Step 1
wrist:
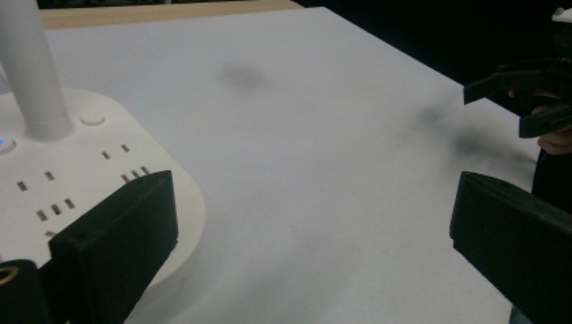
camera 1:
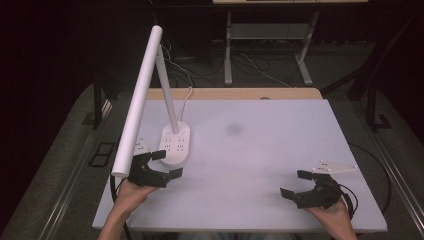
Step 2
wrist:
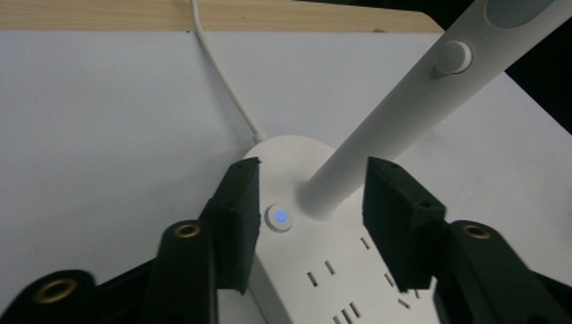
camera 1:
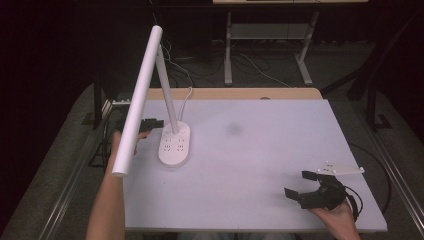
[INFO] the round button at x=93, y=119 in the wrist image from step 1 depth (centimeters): 20.1
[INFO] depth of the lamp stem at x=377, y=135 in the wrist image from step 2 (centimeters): 12.0
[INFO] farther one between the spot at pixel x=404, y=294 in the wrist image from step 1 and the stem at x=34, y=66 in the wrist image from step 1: spot at pixel x=404, y=294 in the wrist image from step 1
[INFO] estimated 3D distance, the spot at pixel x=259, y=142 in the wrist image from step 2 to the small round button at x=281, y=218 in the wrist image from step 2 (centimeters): 6.4
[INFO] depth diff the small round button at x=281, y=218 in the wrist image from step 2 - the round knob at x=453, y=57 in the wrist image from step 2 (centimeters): 7.2
